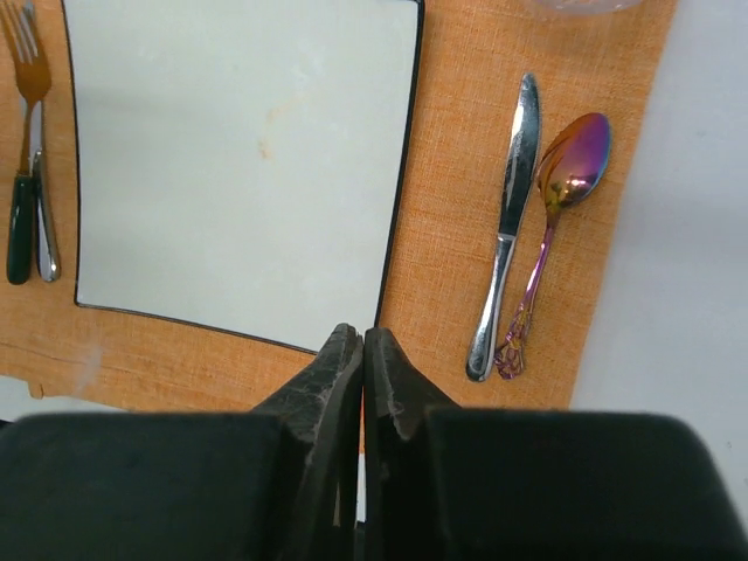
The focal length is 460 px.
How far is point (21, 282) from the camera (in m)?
0.343
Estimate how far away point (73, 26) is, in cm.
29.0
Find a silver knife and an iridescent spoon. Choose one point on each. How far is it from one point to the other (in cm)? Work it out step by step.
Silver knife: pixel (526, 127), depth ≈ 25.9 cm
Iridescent spoon: pixel (575, 160), depth ≈ 24.9 cm
Difference in the image plane ≈ 3.2 cm
Depth difference = 25.9 − 24.9 = 1.0 cm
Distance = √(difference in the image plane² + depth difference²) = √(3.2² + 1.0²) = 3.4 cm
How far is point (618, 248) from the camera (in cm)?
27.2
